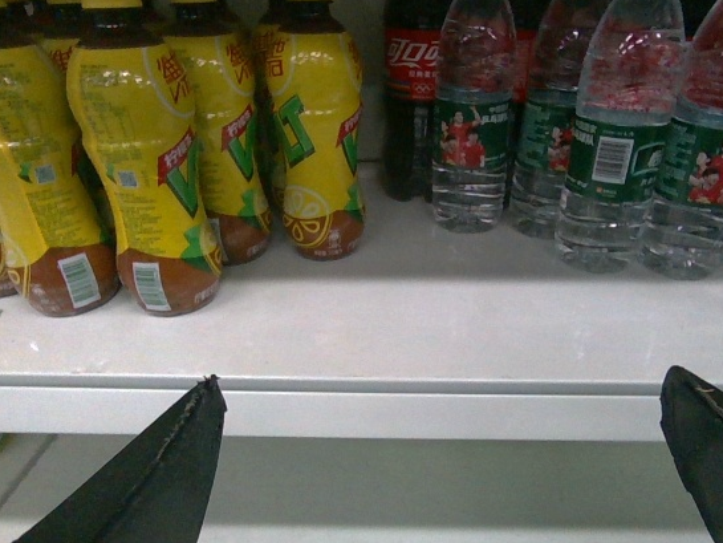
closer to camera (the surface at (313, 406) vs the surface at (218, 117)):
The surface at (313, 406).
closer to camera (the surface at (264, 158) vs the surface at (49, 124)):
The surface at (49, 124).
closer to camera (the surface at (437, 519) vs the surface at (120, 215)):
The surface at (120, 215).
range to the surface at (520, 173):
18 in.
measured distance the surface at (264, 158) to the surface at (313, 406):
8 in.
